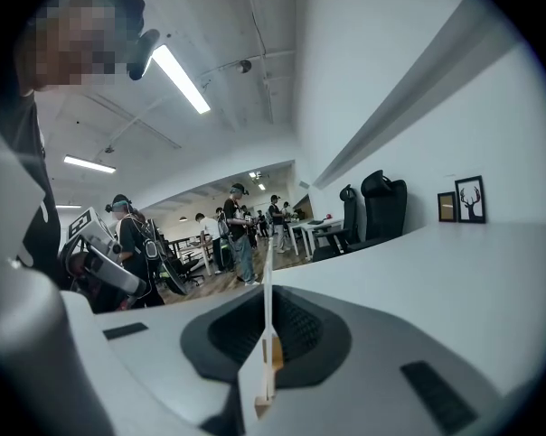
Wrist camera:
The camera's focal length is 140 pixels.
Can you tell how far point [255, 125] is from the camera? 289.4 centimeters
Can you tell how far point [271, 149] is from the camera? 288.2 centimeters
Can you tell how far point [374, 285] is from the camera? 27.8 centimeters
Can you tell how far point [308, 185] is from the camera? 281.3 centimeters
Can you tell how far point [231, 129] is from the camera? 292.8 centimeters
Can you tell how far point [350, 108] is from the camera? 82.2 centimeters
